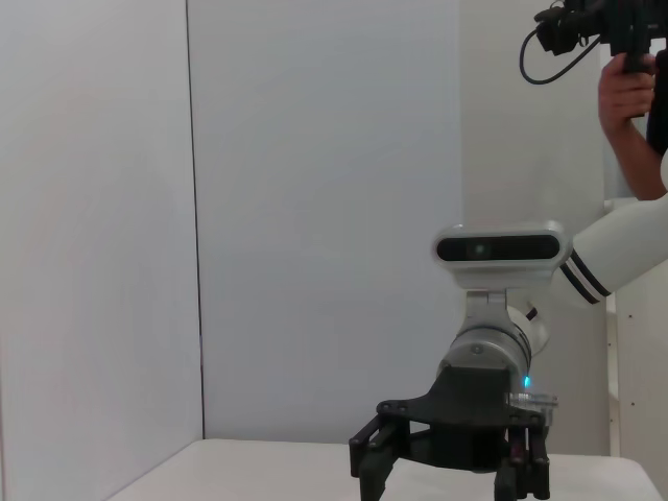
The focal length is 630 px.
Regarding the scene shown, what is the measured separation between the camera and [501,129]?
181.3 centimetres

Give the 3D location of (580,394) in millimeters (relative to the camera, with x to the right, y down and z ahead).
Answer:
(688, 381, 1739)

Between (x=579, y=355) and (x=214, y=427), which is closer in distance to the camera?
(x=214, y=427)

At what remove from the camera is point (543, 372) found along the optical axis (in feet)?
5.737

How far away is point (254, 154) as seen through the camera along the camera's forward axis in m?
0.930

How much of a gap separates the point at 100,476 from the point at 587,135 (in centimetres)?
156.3

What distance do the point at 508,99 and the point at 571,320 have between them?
64.2 cm

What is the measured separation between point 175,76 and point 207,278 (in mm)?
292

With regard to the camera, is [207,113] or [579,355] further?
[579,355]

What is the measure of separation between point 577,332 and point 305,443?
112.5cm

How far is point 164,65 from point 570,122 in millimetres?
1290

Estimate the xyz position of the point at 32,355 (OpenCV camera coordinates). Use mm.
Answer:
(-273, 95, 596)

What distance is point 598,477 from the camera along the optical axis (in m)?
0.703

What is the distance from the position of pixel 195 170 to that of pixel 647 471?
143.9cm

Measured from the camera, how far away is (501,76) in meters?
1.811

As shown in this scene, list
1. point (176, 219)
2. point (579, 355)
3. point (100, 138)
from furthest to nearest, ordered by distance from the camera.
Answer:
1. point (579, 355)
2. point (176, 219)
3. point (100, 138)

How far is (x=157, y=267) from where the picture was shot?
2.731 feet

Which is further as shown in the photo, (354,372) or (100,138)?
(354,372)

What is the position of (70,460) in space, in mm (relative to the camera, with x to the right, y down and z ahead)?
(-258, 209, 645)

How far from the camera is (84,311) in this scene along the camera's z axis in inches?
26.56

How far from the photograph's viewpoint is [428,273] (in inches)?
35.18

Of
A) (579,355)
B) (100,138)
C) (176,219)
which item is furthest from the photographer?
(579,355)

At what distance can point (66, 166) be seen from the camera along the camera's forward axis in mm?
654
